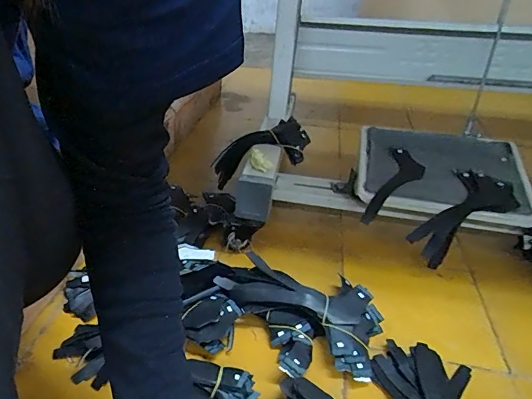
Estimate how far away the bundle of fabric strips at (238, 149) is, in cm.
77.3
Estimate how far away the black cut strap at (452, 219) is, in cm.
66.2
